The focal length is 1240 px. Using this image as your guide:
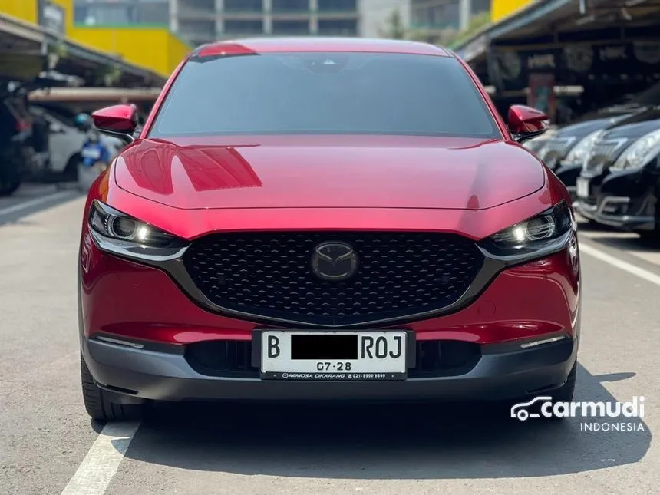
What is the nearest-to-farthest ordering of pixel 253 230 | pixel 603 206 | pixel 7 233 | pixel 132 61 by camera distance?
pixel 253 230 → pixel 603 206 → pixel 7 233 → pixel 132 61

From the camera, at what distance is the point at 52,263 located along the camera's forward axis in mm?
10312

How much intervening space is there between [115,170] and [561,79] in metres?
22.7

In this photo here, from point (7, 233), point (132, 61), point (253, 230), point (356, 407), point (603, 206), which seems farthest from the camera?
point (132, 61)

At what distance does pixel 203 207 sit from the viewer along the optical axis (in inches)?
160

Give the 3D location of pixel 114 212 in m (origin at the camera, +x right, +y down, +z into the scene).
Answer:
(-0.73, -0.12, 4.17)

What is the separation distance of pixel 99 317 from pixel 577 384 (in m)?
2.24

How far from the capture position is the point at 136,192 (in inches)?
166

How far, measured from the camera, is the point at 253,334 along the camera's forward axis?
3959 millimetres

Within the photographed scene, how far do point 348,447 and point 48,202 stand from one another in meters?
14.8

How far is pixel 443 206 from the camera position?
13.4 feet

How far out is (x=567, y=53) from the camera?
2512 cm

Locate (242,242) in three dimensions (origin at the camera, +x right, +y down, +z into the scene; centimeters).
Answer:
(-28, -1, 400)

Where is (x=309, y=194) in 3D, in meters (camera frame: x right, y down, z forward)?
(-0.07, -0.18, 4.11)

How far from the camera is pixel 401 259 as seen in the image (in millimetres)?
4008

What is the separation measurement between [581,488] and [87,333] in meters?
1.71

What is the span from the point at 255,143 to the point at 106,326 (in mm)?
1062

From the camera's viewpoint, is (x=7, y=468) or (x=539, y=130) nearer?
(x=7, y=468)

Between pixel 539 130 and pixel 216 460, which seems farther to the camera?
pixel 539 130

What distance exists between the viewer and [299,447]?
14.3ft

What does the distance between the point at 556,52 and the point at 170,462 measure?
22.7 metres

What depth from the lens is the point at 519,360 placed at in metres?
4.07

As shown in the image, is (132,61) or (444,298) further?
(132,61)
